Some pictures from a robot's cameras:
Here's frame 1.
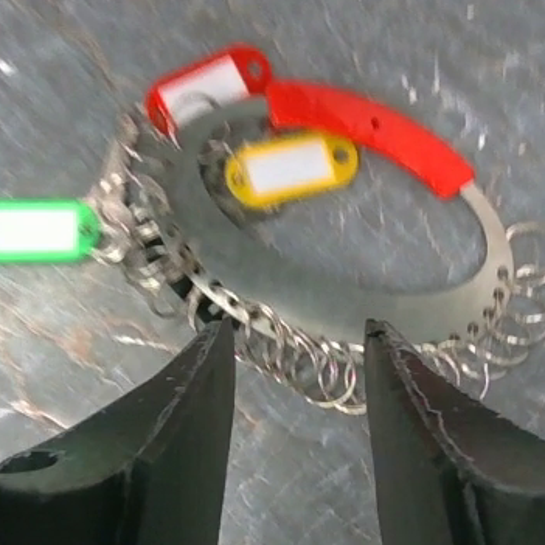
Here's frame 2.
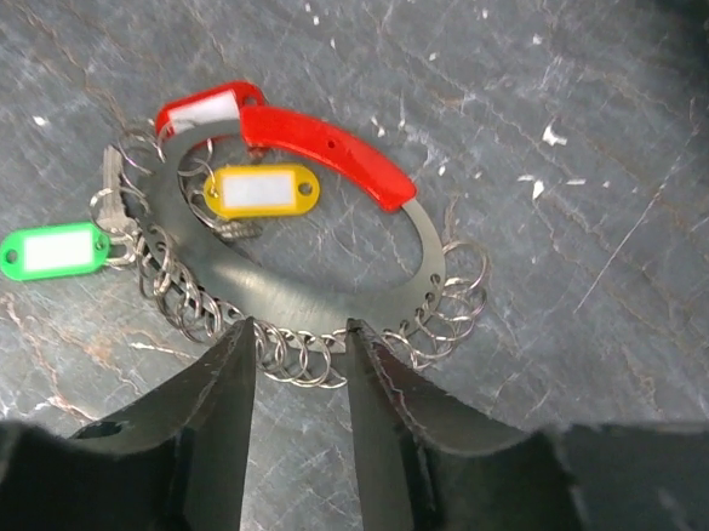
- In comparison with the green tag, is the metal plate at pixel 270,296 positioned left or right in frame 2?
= right
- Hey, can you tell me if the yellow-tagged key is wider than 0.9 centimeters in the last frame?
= yep
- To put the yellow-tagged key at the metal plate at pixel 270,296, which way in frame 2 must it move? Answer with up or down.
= down
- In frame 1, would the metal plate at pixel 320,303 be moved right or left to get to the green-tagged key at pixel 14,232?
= left
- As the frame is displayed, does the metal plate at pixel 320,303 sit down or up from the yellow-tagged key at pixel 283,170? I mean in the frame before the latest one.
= down
